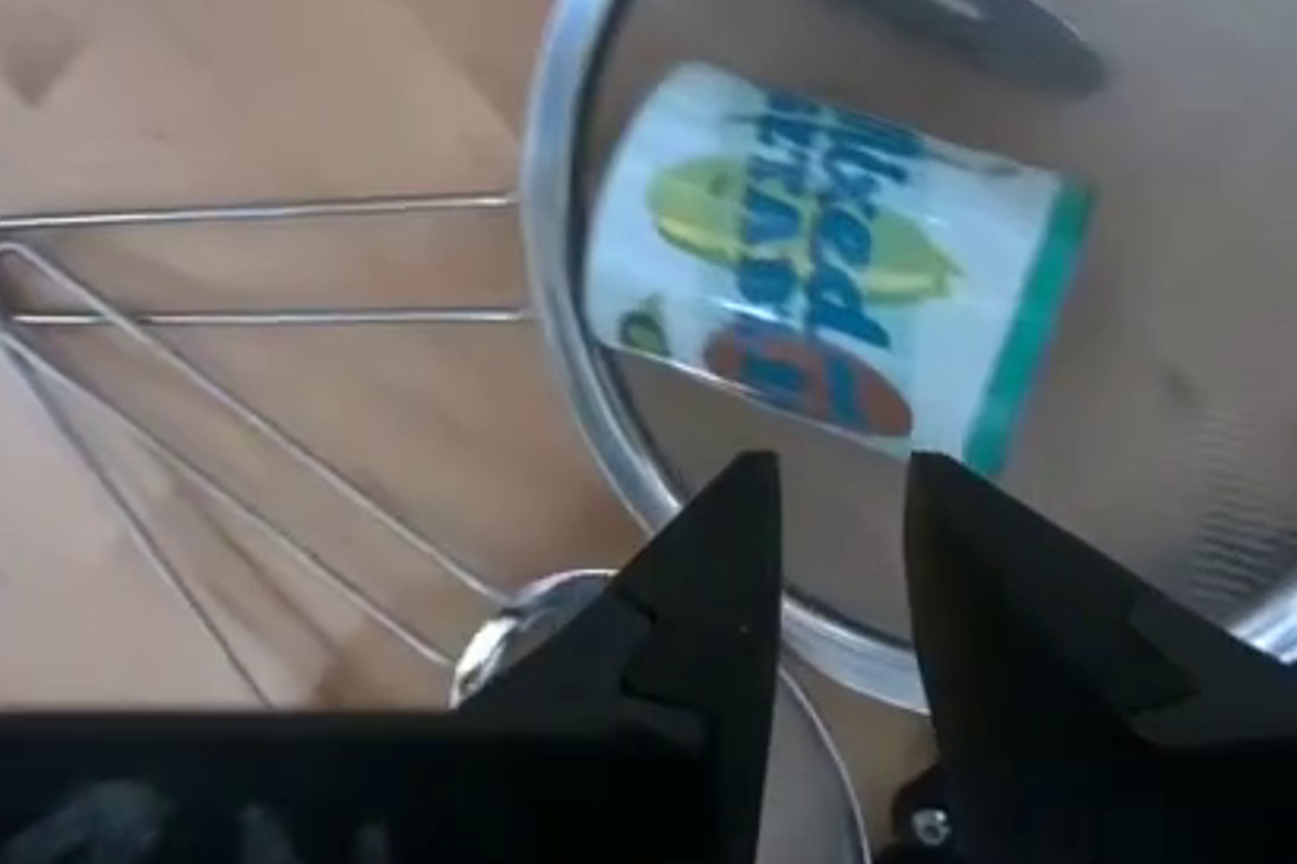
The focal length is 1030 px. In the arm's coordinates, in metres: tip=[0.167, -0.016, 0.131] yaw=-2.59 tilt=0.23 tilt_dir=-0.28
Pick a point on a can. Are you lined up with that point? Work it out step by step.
Can: at (836, 289)
Going straight down, the gripper lands at: (874, 355)
Error right in the picture: about -0.006 m
Error up in the picture: about 0.011 m
Picture right, in the arm's axes = (cos(yaw), sin(yaw)) = (cos(-2.59), sin(-2.59)) = (-0.852, -0.524)
Picture up, in the arm's axes = (-sin(yaw), cos(yaw)) = (0.524, -0.852)
Move = error right * picture right + error up * picture up = -0.006 * (-0.852, -0.524) + 0.011 * (0.524, -0.852) = (0.011, -0.006) m
New position = tip + move = (0.167, -0.016) + (0.011, -0.006) = (0.178, -0.022) m
Distance to move = sqrt(0.011^2 + (-0.006)^2) = 0.013 m
Lined up (within 0.02 m)? 0.013 < 0.02, so yes
